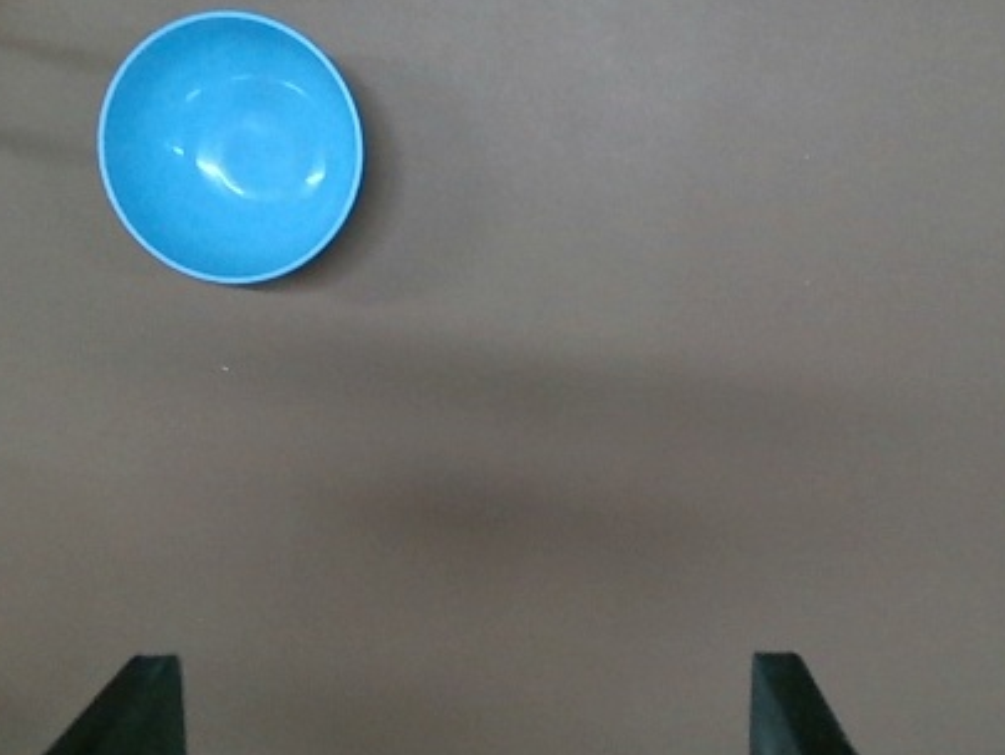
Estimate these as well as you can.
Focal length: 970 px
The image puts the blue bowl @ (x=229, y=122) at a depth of 514 mm.
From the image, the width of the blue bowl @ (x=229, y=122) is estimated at 133 mm.
